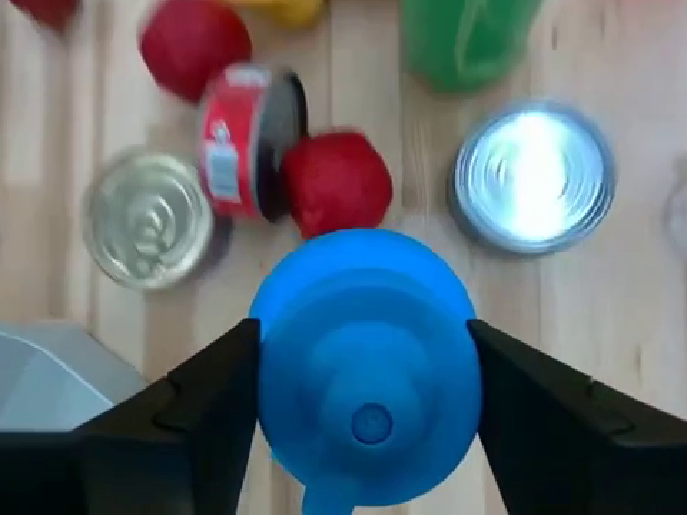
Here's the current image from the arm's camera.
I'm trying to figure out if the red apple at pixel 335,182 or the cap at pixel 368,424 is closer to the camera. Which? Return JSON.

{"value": "cap"}

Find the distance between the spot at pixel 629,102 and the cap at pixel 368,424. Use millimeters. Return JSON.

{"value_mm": 283}

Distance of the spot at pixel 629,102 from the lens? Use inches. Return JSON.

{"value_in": 11.0}

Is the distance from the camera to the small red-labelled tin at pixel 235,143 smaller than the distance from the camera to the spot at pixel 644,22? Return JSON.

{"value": true}

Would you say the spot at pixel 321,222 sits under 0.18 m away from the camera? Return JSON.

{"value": false}

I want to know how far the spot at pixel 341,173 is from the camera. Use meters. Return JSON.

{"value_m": 0.236}

